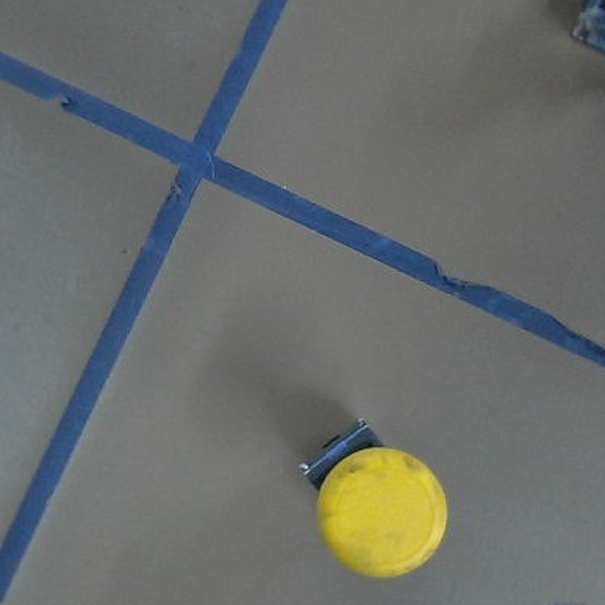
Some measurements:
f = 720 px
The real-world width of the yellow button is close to 1.5 inches.
